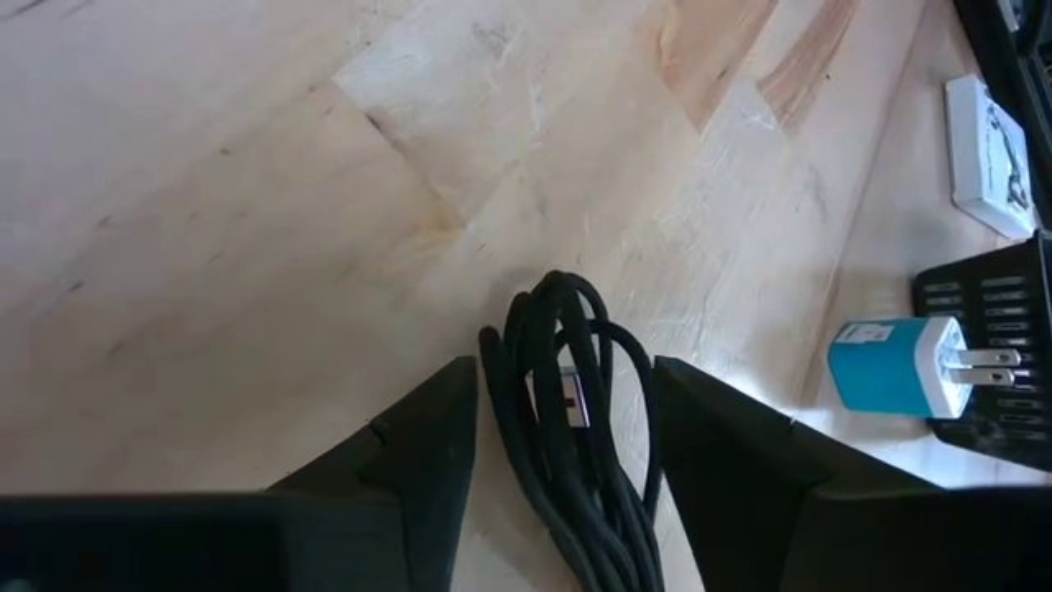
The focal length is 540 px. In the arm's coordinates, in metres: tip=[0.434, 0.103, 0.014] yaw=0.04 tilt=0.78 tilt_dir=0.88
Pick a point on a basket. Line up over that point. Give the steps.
Basket: pixel (988, 288)
Going straight down, the gripper lands at: (575, 381)
Offset right in the image ~ 0.245 m
Offset up in the image ~ 0.045 m
Image right, in the arm's axes = (cos(yaw), sin(yaw)) = (cos(0.04), sin(0.04)) = (0.999, 0.040)
Image up, in the arm's axes = (-sin(yaw), cos(yaw)) = (-0.040, 0.999)
Move = offset right * image right + offset up * image up = 0.245 * (0.999, 0.040) + 0.045 * (-0.040, 0.999) = (0.243, 0.055) m
Target = tip + move = (0.434, 0.103) + (0.243, 0.055) = (0.677, 0.158) m
Distance to move = sqrt(0.243**2 + 0.055**2) = 0.249 m
Already lined up (within 0.02 m)? 0.249 >= 0.02, so no
